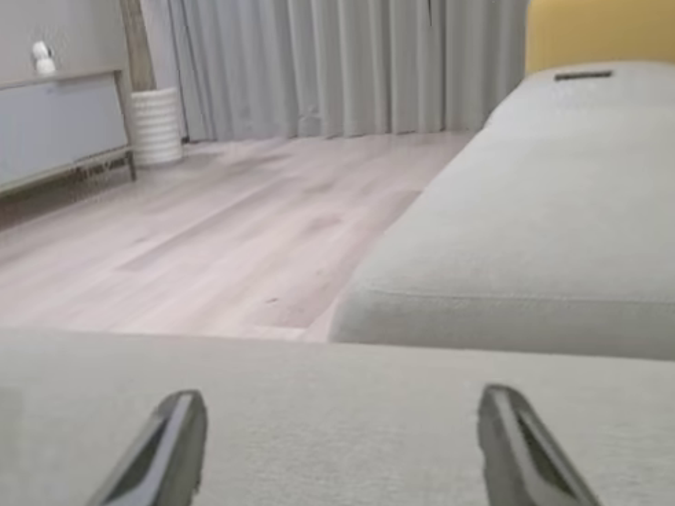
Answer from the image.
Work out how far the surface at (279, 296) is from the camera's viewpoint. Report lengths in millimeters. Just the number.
1642
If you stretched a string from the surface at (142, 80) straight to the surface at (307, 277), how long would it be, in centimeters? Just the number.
235.1
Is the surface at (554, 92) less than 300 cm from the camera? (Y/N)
Y
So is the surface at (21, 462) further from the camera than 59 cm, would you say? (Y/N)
N
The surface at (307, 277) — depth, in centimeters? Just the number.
176.8
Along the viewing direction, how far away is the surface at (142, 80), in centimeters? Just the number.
370.0
